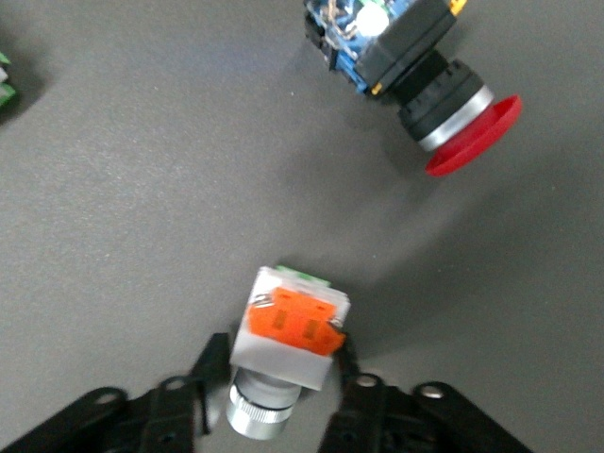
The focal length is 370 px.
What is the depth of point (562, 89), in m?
0.149
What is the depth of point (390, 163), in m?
0.153
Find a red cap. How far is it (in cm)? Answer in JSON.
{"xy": [500, 117], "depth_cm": 12.5}
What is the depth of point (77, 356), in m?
0.164
